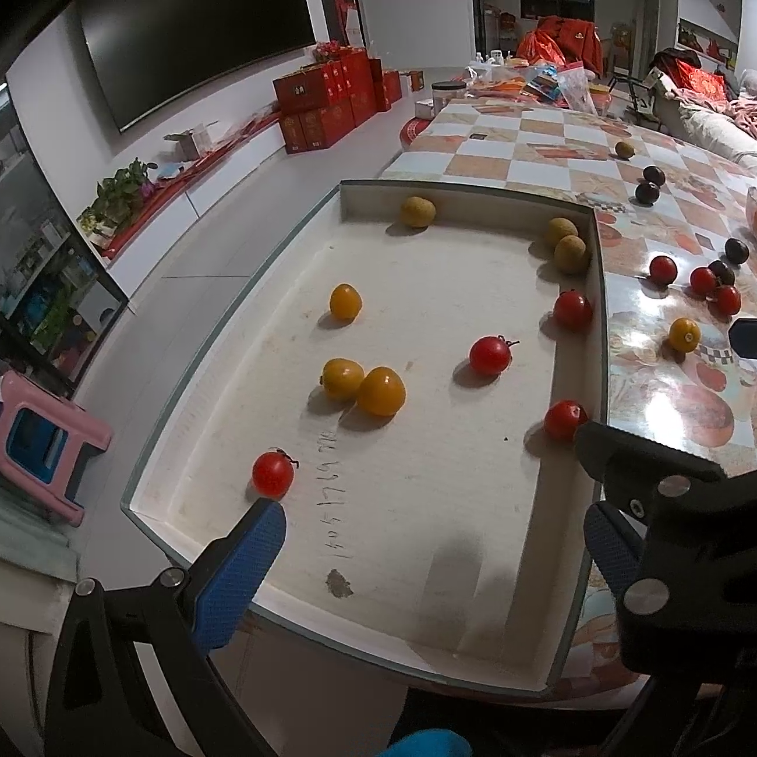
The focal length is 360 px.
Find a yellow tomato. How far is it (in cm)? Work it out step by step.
Location: (382, 392)
Opposite edges: (372, 413), (393, 371)
Span in pixels = sqrt((393 - 372)^2 + (413 - 371)^2) = 47 px
Actual span ≈ 2.2 cm
Distance = focal length * actual span / span in pixels = 360 * 2.2 / 47 = 16.9 cm
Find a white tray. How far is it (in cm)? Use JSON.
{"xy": [446, 513], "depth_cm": 14.9}
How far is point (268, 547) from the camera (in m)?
0.09
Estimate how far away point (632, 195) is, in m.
0.29
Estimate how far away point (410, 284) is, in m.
0.22
